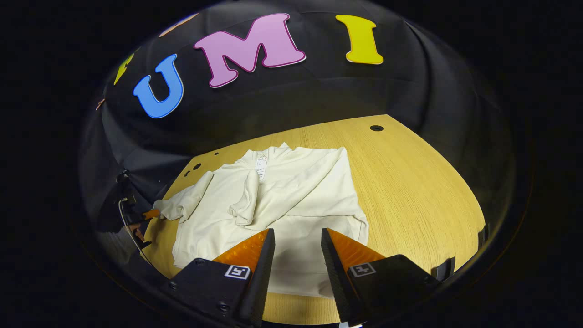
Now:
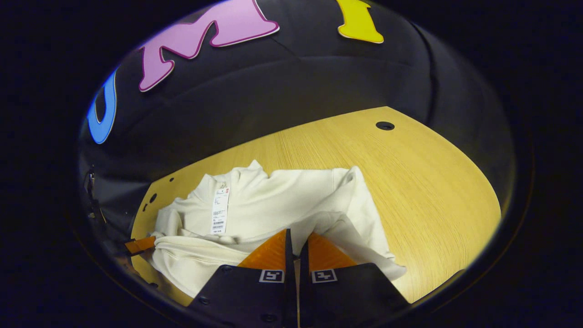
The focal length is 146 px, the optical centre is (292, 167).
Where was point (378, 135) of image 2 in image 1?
[369, 134]
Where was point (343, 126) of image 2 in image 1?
[346, 126]
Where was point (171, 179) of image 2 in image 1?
[216, 153]
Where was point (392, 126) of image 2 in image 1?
[382, 129]
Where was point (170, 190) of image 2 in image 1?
[215, 160]
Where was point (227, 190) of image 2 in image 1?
[266, 158]
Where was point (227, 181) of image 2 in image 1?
[266, 154]
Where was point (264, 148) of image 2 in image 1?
[292, 137]
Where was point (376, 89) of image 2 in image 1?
[376, 100]
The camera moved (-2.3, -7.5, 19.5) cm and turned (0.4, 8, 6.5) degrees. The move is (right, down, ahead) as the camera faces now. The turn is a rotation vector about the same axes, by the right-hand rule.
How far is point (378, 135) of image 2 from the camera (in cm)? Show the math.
Match in image 1: (369, 134)
Lens distortion: too large to triangulate
Depth by eye ≈ 31.1 cm
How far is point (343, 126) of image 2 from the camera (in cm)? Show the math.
Match in image 1: (346, 126)
Lens distortion: too large to triangulate
Depth by eye ≈ 37.8 cm
